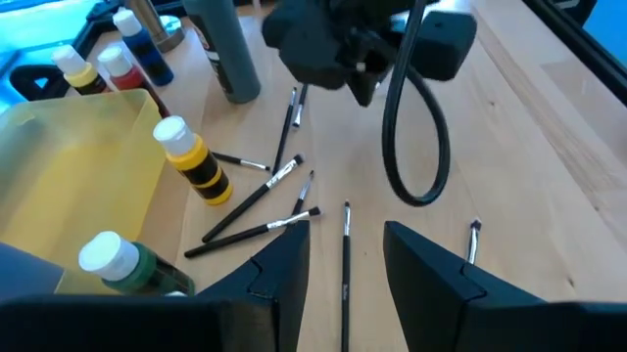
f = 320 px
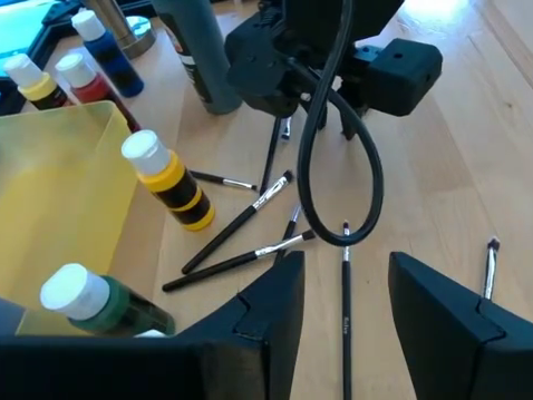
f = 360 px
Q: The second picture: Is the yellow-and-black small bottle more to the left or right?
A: Left
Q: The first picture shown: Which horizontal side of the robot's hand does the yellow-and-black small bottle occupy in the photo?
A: Left
